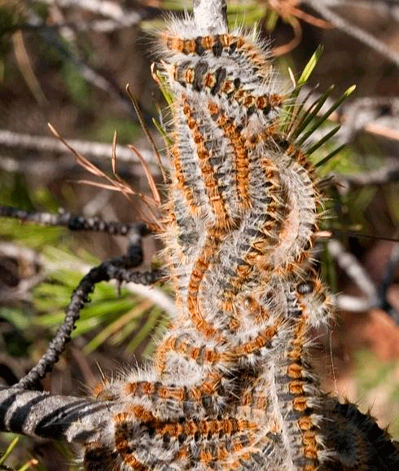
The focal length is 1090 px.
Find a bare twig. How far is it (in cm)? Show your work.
Position in the image: (81, 299)
Edges: (19, 385), (146, 229)
Size in pixels = sqrt((146 - 19)**2 + (385 - 229)**2) = 201 px
True size ~ 4.4 cm
Distance = focal length * true size / size in pixels = 1090 * 4.4 / 201 = 23.9 cm
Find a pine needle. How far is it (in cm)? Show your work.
Position in the image: (146, 133)
Edges: (126, 85), (167, 181)
Size in pixels = sqrt((167 - 126)**2 + (181 - 85)**2) = 104 px
True size ~ 2.2 cm
Distance = focal length * true size / size in pixels = 1090 * 2.2 / 104 = 23.1 cm
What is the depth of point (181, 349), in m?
0.196
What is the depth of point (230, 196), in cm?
19.1
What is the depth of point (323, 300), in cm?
19.8
